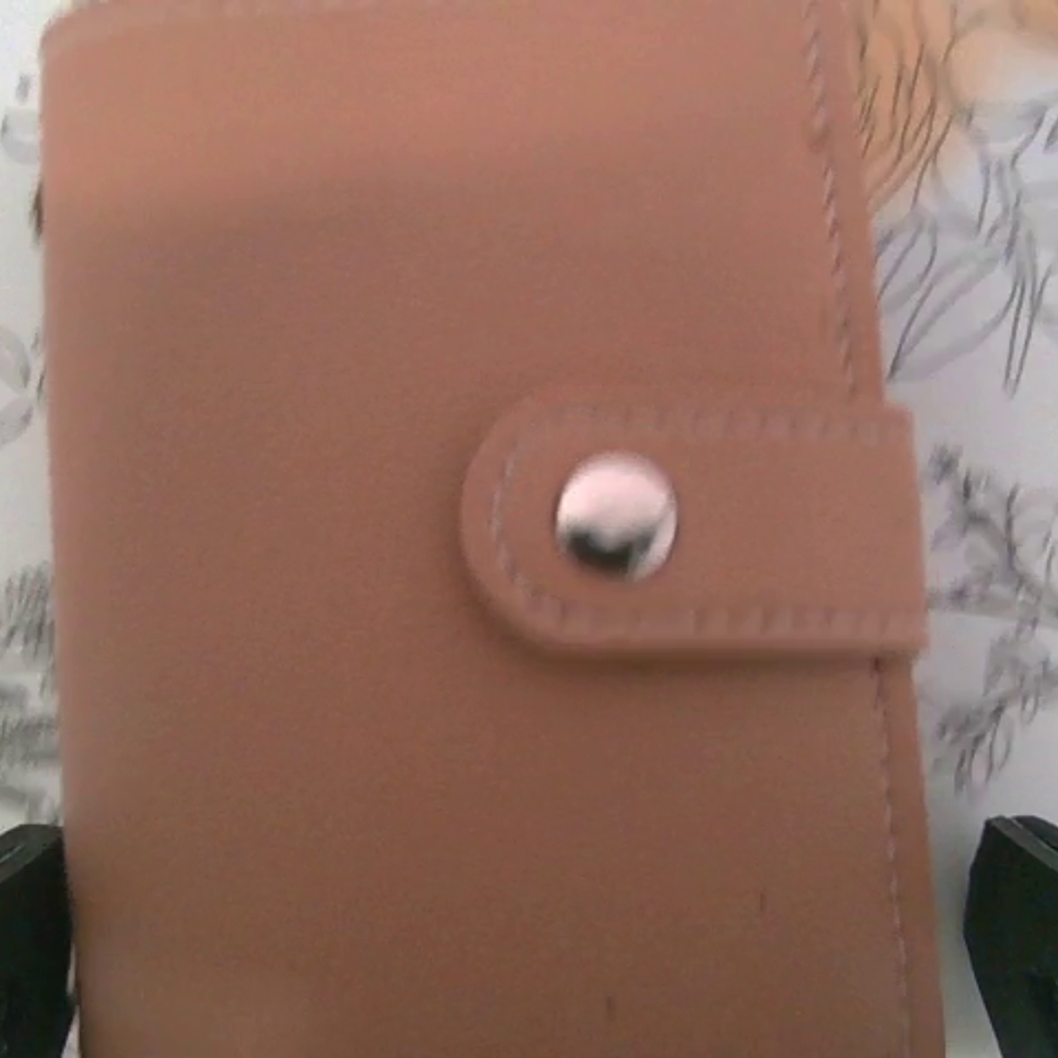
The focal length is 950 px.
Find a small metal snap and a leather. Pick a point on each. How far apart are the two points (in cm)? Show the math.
Small metal snap: pixel (613, 523), depth: about 7.6 cm
Leather: pixel (470, 827), depth: about 7.7 cm
Gap in the image plane: about 2.7 cm
Depth gap = 7.7 - 7.6 = 0.1 cm
Total distance = sqrt(gap in the image plane^2 + depth gap^2) = sqrt(2.7^2 + 0.1^2) = 2.7 cm
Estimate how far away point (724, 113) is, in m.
0.081
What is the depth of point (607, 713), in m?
0.078
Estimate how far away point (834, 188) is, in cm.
8.1
